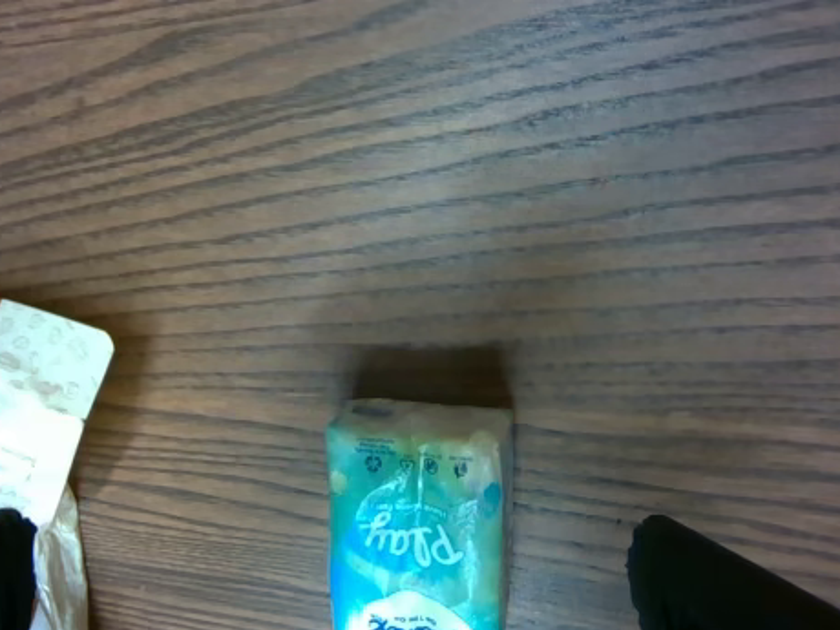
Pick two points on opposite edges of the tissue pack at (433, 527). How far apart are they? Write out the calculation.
Physical size ≈ 4.7 cm
Edges: (329, 527), (506, 527)
Size in pixels = 506 − 329 = 177 px
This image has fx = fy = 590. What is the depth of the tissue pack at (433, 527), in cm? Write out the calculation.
Depth = focal length × physical size ÷ size in pixels = 590 × 4.7 ÷ 177 = 15.7 cm
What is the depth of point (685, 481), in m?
0.17
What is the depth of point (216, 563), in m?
0.22
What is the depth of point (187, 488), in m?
0.22
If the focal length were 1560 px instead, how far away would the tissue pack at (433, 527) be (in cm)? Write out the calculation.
Depth = focal length × physical size ÷ size in pixels = 1560 × 4.7 ÷ 177 = 41.4 cm
